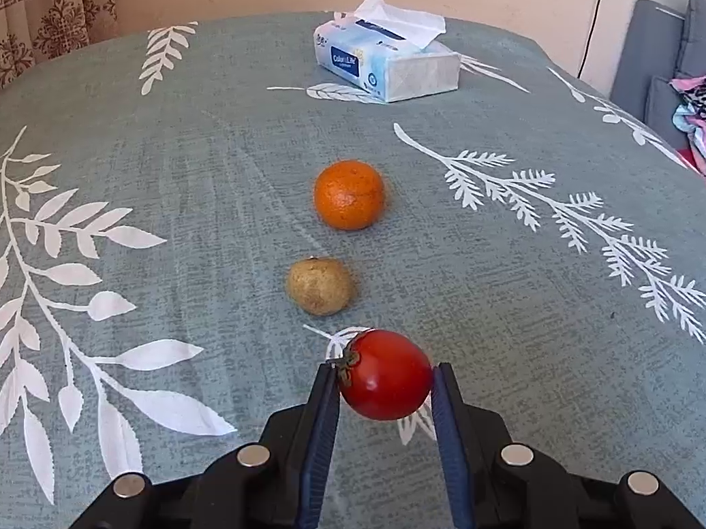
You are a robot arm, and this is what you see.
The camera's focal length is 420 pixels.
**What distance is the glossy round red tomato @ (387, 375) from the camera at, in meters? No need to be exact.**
The glossy round red tomato @ (387, 375) sits about 0.11 meters away.

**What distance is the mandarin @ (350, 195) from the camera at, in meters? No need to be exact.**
The mandarin @ (350, 195) sits about 0.22 meters away.

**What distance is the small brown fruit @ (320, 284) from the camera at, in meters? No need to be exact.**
The small brown fruit @ (320, 284) sits about 0.18 meters away.

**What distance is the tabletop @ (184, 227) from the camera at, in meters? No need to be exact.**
The tabletop @ (184, 227) sits about 0.22 meters away.

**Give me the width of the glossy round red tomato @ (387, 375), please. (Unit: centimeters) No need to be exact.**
The glossy round red tomato @ (387, 375): about 3 centimeters.

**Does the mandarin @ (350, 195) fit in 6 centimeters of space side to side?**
yes

